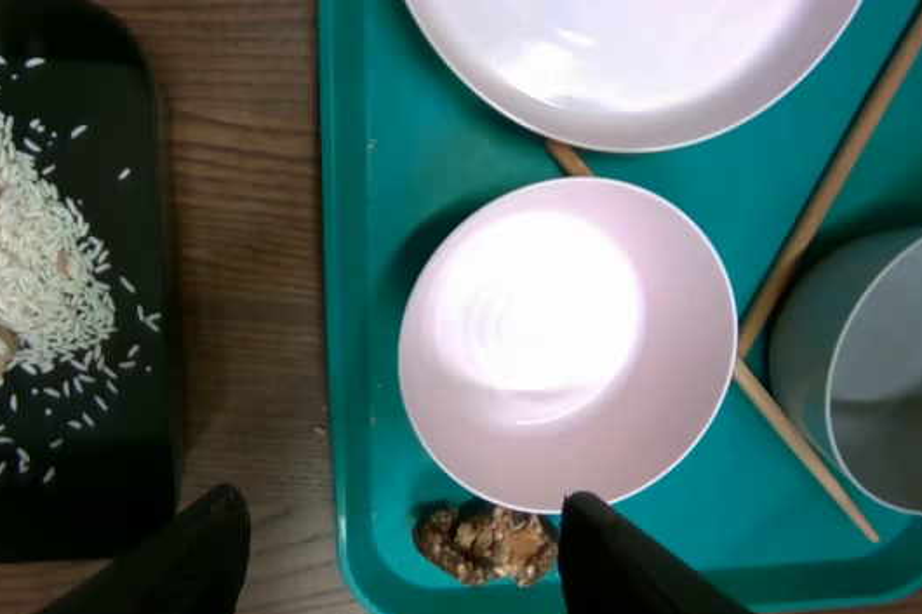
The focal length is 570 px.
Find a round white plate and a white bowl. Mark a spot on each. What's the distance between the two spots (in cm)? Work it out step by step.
Round white plate: pixel (620, 75), depth ~ 21.7 cm
White bowl: pixel (569, 324), depth ~ 22.7 cm
Offset in the image plane ~ 9.8 cm
Depth offset = 22.7 - 21.7 = 1.0 cm
Straight-line distance = sqrt(offset in the image plane**2 + depth offset**2) = sqrt(9.8**2 + 1.0**2) = 9.9 cm
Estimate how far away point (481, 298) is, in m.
0.223
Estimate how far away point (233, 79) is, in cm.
21.0
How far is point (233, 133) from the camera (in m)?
0.214
